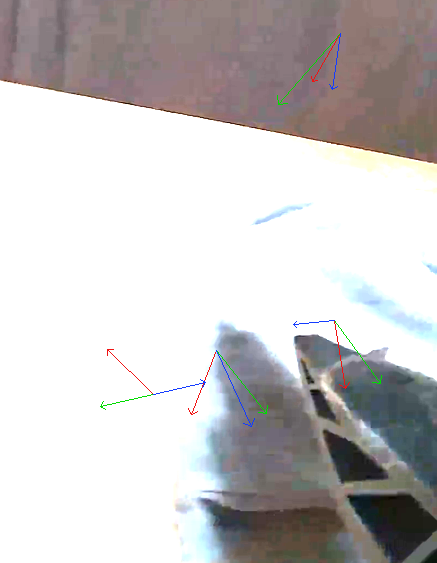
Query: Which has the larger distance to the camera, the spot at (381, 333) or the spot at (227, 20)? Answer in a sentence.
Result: Of the spot at (381, 333) and the spot at (227, 20), the one with the larger depth is the spot at (227, 20).
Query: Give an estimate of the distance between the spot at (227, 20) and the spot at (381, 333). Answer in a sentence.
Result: From the spot at (227, 20) to the spot at (381, 333) it is 762 mm.
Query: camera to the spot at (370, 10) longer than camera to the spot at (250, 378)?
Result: Yes
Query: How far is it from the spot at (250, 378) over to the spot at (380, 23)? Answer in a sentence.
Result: The actual distance between the spot at (250, 378) and the spot at (380, 23) is close to 836 mm.
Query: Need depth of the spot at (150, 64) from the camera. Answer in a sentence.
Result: The distance between the lens and the spot at (150, 64) is 865 mm.
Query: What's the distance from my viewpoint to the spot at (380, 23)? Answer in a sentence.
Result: Looking through the camera, the spot at (380, 23) is about 828 mm away.
